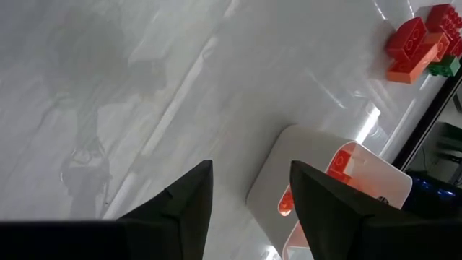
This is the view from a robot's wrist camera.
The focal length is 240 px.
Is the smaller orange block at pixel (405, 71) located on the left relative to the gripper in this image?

no

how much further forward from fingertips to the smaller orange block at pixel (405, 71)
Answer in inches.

That'd be 9.7 inches.

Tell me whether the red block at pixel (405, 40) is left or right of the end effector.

Hmm, right.

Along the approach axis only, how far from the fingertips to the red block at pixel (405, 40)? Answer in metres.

Estimated 0.250 metres.

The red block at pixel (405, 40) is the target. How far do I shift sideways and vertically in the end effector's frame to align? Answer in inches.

Move the gripper 9.1 inches to the right and 2.3 inches up.

